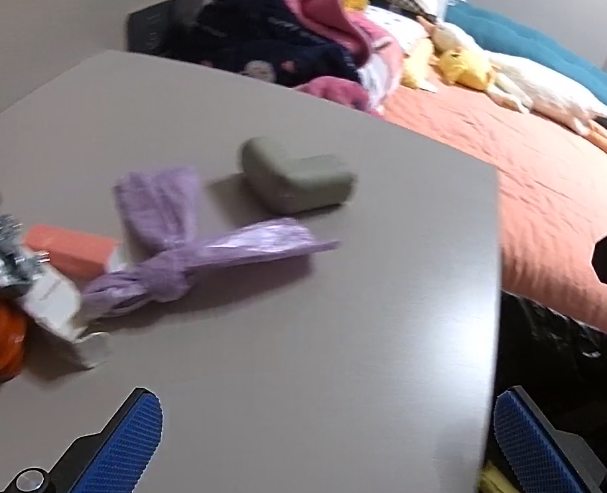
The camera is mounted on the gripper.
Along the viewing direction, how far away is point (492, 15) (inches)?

Approx. 64.1 in.

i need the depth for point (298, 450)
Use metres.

Approx. 0.173 m.

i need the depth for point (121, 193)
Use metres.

Approx. 0.266 m.

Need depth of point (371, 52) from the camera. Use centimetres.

Approx. 55.6 cm.

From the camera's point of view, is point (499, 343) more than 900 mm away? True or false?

False.

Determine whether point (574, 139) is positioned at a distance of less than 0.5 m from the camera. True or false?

False.

